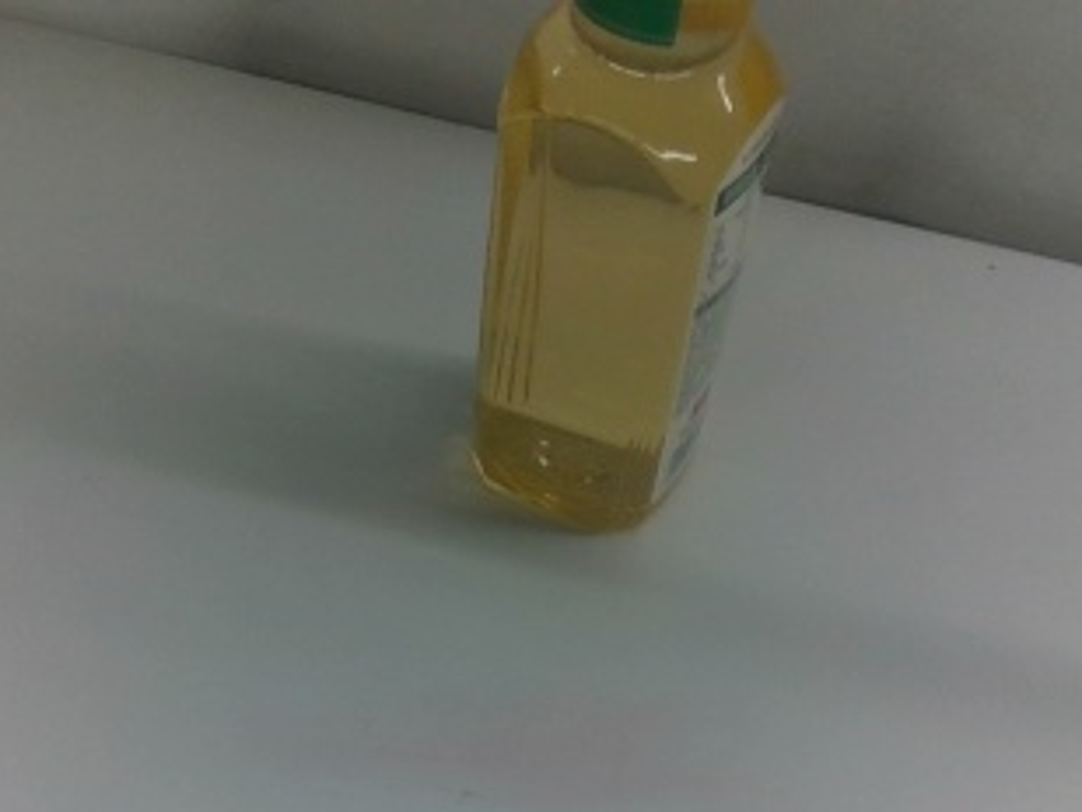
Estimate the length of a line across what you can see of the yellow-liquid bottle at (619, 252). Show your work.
Real size ≈ 6.2 cm
Edges: (491, 221), (732, 280)
Size in pixels = √((732 − 491)² + (280 − 221)²) = 248 px
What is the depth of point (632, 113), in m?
0.355
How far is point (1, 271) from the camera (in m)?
0.513
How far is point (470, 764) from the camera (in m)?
0.406
